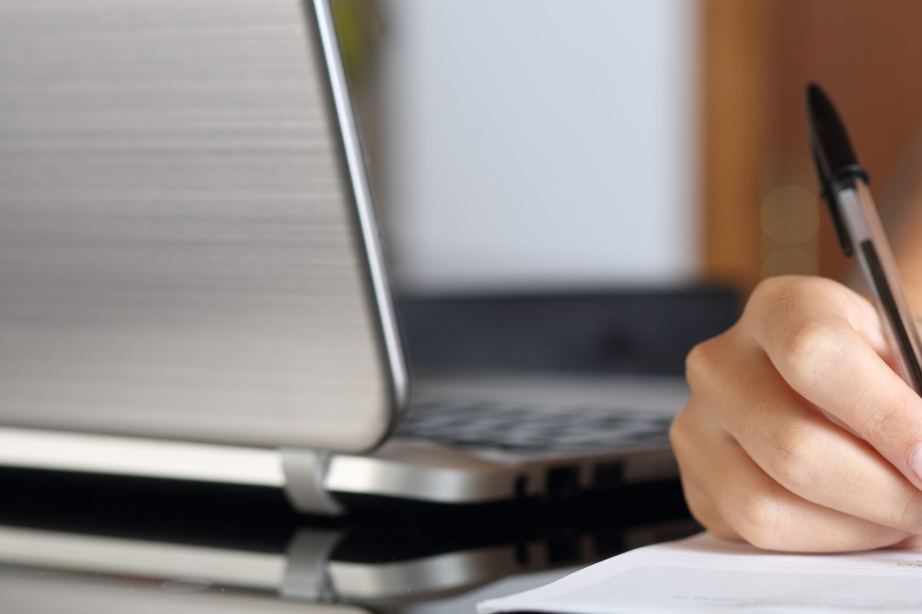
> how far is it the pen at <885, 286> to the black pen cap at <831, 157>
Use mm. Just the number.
68
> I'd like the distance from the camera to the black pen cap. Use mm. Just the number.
549
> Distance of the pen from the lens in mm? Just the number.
493
